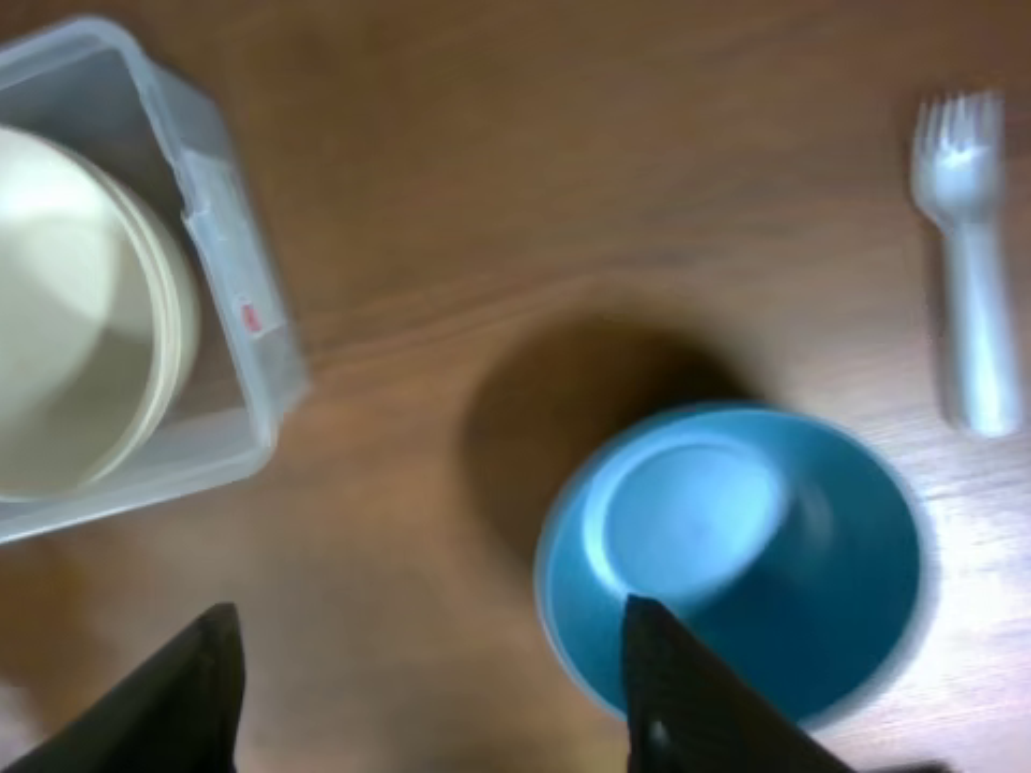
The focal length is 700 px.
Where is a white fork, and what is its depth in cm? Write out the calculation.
Location: (959, 142)
Edges: (954, 100), (977, 432)
Apparent size = √((977 - 954)² + (432 - 100)²) = 333 px
Physical size ≈ 15.9 cm
Depth = focal length · physical size / apparent size = 700 · 15.9 / 333 = 33.4 cm
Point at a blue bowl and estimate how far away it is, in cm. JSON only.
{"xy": [737, 516], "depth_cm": 37.0}
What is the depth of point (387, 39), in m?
0.34
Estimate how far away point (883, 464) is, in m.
0.30
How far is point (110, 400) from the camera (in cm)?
37.2
